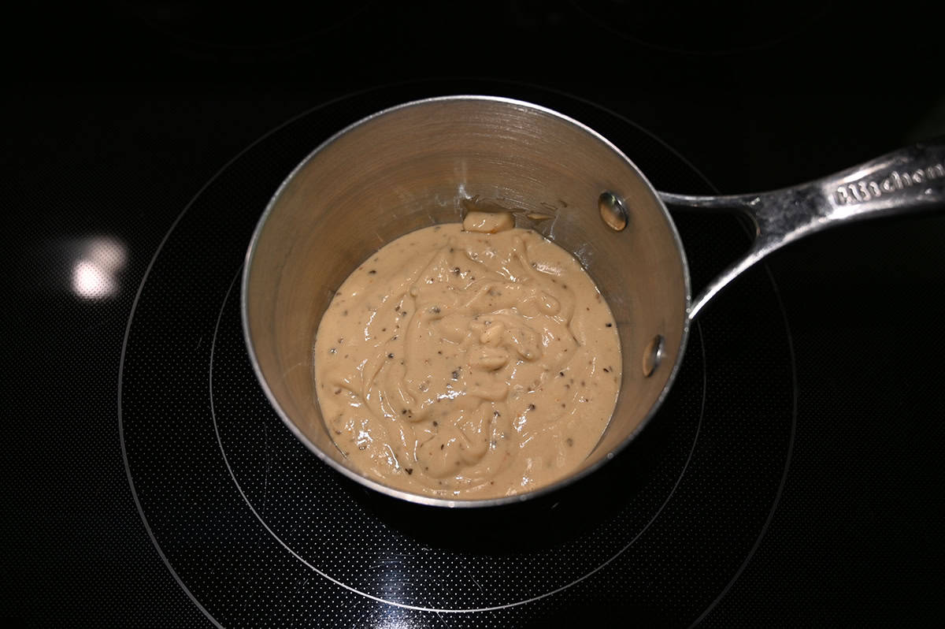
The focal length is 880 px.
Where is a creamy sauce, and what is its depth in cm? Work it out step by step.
Pixel: (468, 362)
Edge pixels: (317, 379), (618, 342)
Apparent span = √((618 − 317)² + (379 − 342)²) = 303 px
Physical span ≈ 13.2 cm
Distance from the camera = focal length × physical span ÷ apparent span = 880 × 13.2 ÷ 303 = 38.3 cm
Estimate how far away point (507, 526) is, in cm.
36.3
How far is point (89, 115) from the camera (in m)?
0.450
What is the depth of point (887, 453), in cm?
38.2
